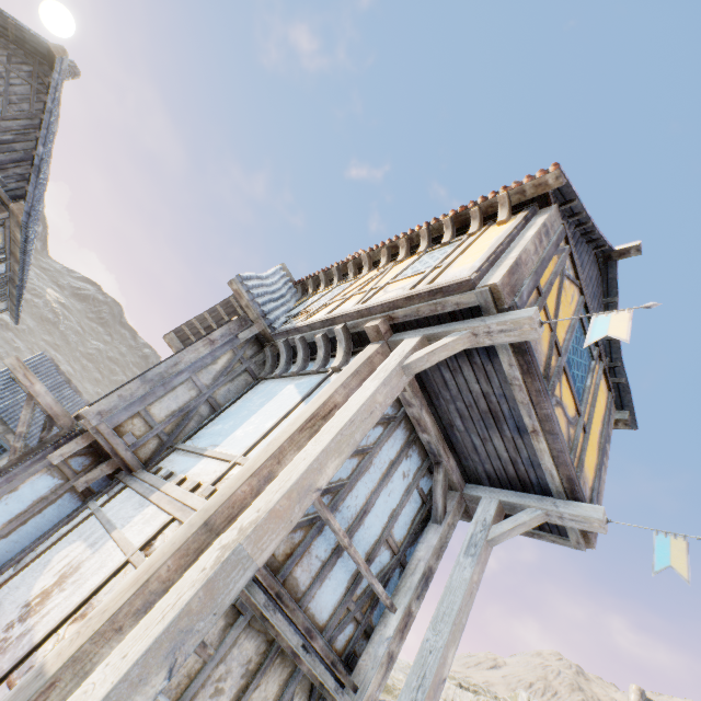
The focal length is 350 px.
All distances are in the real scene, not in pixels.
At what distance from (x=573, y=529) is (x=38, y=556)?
6.71m

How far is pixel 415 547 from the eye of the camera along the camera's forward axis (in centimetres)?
509

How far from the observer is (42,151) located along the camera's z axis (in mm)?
8227

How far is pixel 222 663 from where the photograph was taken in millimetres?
3107

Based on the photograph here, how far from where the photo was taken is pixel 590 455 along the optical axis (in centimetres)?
514

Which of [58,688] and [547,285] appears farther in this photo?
[547,285]

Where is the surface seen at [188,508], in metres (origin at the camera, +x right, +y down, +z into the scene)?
(-1.57, 1.53, 3.40)

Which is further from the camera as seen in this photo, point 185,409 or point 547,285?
point 185,409

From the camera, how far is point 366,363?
168 inches

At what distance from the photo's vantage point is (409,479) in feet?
17.0

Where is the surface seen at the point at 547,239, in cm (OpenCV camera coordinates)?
(274, -155, 488)

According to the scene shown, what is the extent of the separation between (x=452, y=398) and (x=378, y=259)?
4.18m

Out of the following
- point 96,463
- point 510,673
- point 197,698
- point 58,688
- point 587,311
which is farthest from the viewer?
point 510,673

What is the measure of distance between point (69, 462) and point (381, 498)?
4.54 metres

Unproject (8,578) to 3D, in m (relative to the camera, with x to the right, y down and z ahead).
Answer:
(-3.88, 2.59, 3.97)

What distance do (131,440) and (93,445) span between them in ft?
2.35

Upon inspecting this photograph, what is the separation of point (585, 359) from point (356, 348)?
144 inches

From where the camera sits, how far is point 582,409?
502 cm

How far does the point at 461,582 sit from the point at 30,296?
3847 inches

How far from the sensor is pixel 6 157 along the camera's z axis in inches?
325

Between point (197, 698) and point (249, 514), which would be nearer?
point (249, 514)

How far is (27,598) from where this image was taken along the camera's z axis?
3.44 meters

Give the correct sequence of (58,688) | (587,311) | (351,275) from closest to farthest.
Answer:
(58,688) < (587,311) < (351,275)
